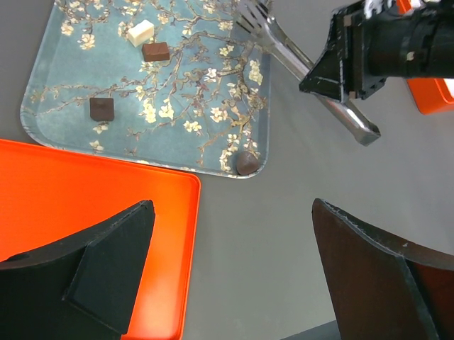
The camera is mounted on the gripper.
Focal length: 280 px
To reach the horizontal middle of the picture, the orange tray seen at <84, 188> must slide right.
With respect to the dark square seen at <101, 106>, the fingertips show up on the right side of the frame.
If the robot picked up the blossom-patterned blue tray seen at <193, 110>, it would carry it to the dark square by moving it to the left in the frame.
In image terms, the vertical direction the orange tray seen at <84, 188> must move to reach the dark square is up.
